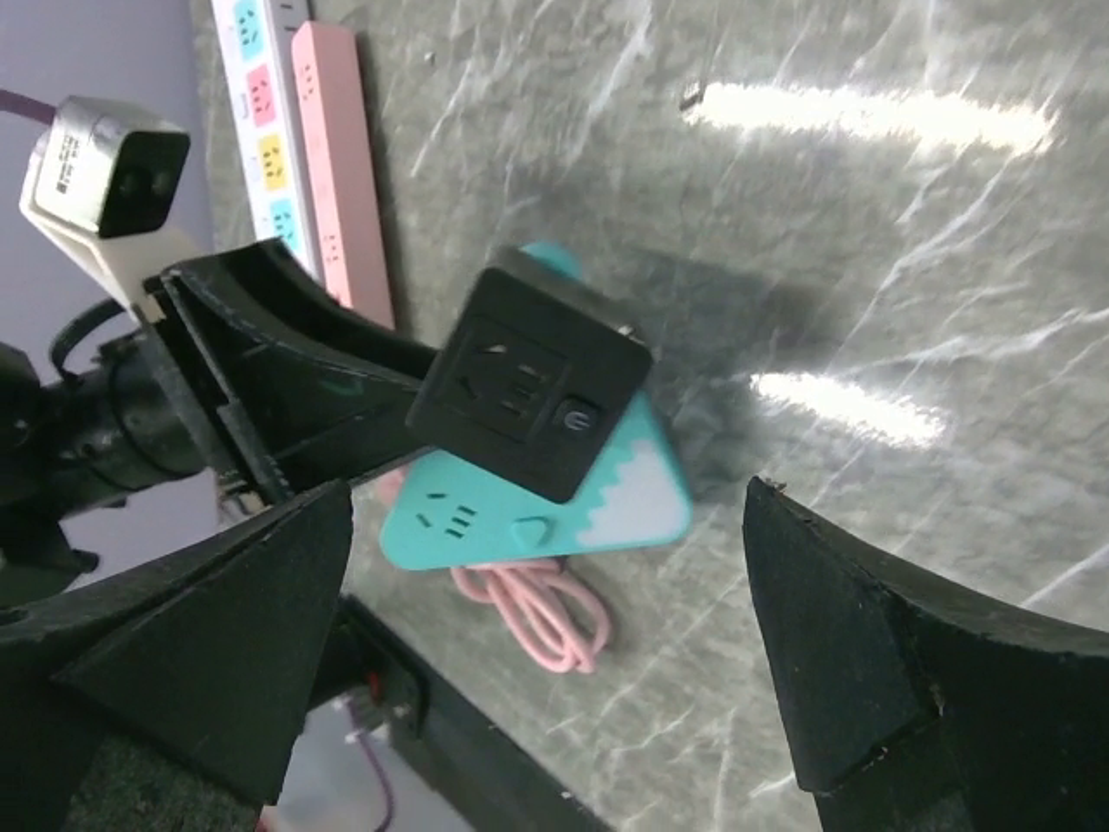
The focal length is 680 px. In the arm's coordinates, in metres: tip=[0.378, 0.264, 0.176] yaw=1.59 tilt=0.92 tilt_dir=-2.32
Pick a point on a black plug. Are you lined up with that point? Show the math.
Black plug: pixel (541, 368)
Going straight down, the gripper lands at: (845, 373)
Error right in the image ≈ -0.045 m
Error up in the image ≈ 0.015 m
Image right, in the arm's axes = (cos(yaw), sin(yaw)) = (cos(1.59), sin(1.59)) = (-0.019, 1.000)
Image up, in the arm's axes = (-sin(yaw), cos(yaw)) = (-1.000, -0.019)
Move = error right × image right + error up × image up = -0.045 × (-0.019, 1.000) + 0.015 × (-1.000, -0.019) = (-0.014, -0.045) m
Target = tip + move = (0.378, 0.264) + (-0.014, -0.045) = (0.364, 0.219) m
Length of the move = √((-0.014)² + (-0.045)²) = 0.047 m
Lined up (within 0.02 m)? 0.047 ≥ 0.02, so no
